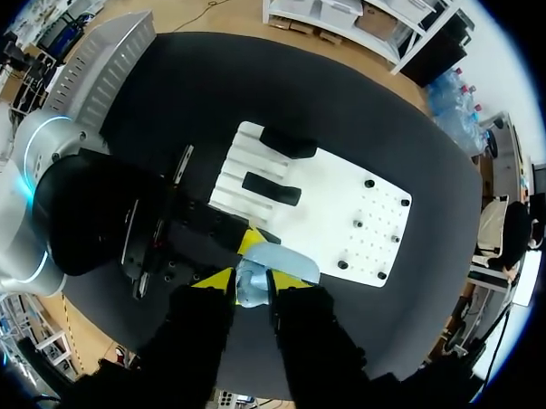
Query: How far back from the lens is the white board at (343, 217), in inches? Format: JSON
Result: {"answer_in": 9.8}
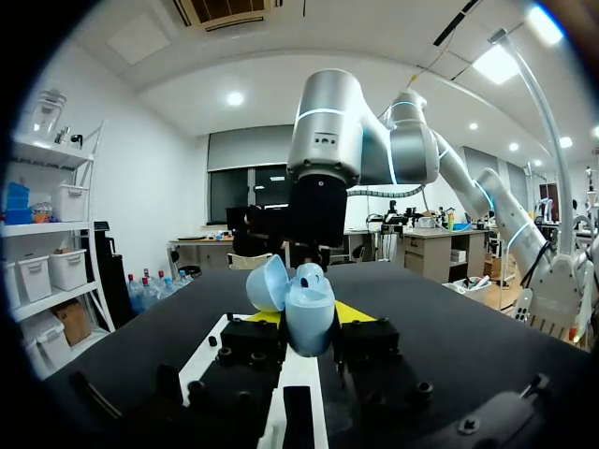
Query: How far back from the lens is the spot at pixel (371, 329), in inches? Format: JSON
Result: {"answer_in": 3.1}
